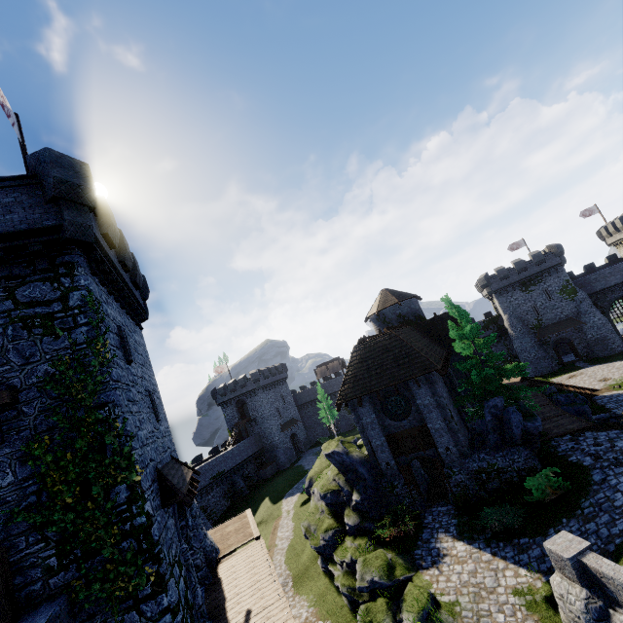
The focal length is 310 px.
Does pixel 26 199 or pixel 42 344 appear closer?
pixel 42 344

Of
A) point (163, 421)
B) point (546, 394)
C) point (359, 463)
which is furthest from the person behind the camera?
point (546, 394)

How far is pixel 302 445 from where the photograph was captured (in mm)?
59469

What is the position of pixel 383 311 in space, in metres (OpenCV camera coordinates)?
(7.44, 0.05, 32.38)

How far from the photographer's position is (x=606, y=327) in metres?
43.8

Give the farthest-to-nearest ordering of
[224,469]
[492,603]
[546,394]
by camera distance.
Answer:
1. [224,469]
2. [546,394]
3. [492,603]

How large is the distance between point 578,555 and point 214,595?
44.4ft

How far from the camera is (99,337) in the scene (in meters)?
10.1

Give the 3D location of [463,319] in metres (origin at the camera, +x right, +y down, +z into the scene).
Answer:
(10.12, 0.55, 20.69)

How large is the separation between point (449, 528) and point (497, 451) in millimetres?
4854

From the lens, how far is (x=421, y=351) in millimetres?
20047

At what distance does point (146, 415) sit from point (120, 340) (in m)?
3.31

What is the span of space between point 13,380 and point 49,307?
2325 millimetres

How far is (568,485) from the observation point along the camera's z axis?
14.0 m

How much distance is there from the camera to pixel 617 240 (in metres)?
48.9

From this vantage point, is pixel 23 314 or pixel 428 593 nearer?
pixel 23 314

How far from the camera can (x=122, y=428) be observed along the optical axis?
9500 mm

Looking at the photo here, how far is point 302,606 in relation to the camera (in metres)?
18.8

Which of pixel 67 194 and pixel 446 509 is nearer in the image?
pixel 67 194

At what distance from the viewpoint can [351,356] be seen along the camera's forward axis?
72.9ft

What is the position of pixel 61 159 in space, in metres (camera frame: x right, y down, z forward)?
(-8.59, -5.24, 10.71)

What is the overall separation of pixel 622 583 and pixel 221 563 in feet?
51.2

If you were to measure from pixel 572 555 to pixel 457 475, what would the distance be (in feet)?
26.5
